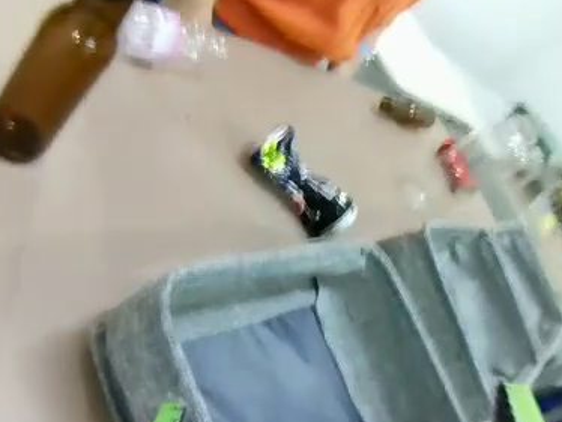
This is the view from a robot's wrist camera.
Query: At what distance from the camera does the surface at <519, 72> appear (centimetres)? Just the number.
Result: 394
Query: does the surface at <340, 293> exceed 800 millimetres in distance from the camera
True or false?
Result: false
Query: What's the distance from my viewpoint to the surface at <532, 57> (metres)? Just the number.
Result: 3.87
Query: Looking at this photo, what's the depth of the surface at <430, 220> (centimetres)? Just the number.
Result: 90
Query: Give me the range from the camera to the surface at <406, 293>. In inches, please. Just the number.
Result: 20
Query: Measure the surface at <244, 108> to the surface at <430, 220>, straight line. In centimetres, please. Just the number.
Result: 41
